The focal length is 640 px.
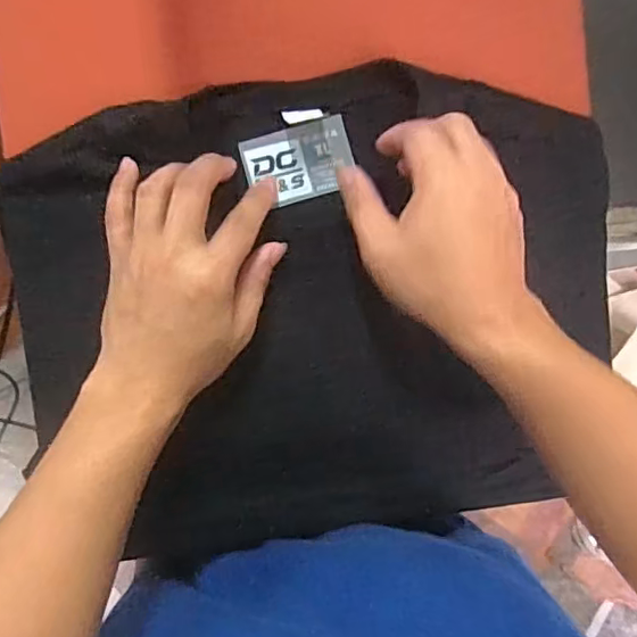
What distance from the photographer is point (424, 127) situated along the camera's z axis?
0.370m

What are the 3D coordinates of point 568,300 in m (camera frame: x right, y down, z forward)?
(0.180, -0.012, 0.465)

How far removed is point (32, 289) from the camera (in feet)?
1.381

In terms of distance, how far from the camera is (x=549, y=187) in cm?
46.2

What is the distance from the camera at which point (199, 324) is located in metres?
0.364

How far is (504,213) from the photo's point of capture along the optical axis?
0.354 metres

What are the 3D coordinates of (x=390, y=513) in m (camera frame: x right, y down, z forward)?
(0.051, 0.137, 0.444)

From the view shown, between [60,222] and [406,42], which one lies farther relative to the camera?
[406,42]

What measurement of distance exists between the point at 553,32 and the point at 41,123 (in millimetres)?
354

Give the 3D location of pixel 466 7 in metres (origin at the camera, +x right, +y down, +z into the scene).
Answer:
(0.106, -0.221, 0.471)

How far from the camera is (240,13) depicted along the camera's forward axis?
44.3cm

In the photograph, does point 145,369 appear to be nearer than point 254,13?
Yes

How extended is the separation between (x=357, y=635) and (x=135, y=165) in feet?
0.989

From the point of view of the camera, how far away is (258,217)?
39.5 centimetres

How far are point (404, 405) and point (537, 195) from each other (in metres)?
0.177

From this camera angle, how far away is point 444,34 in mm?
471

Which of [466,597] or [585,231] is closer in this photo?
[466,597]

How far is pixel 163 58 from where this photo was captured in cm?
42.2

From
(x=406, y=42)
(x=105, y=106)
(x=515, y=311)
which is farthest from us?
(x=406, y=42)

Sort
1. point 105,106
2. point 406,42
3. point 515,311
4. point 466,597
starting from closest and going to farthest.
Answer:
point 466,597 → point 515,311 → point 105,106 → point 406,42

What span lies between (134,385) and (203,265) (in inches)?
3.06

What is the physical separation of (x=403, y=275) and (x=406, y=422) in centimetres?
13.2

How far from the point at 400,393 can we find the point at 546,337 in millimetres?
125
